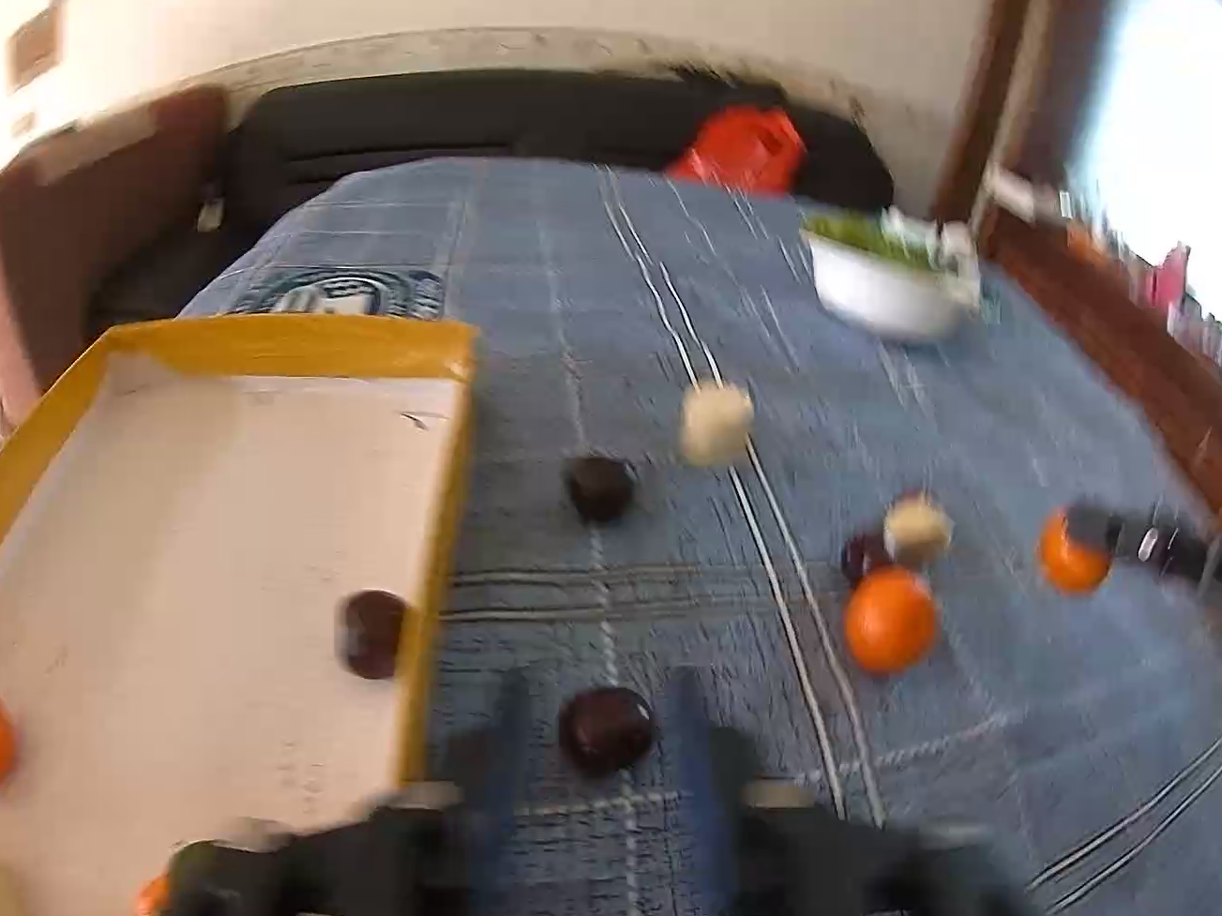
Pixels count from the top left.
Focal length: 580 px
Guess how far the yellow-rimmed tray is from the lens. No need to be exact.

24 cm.

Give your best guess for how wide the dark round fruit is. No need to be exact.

3 cm.

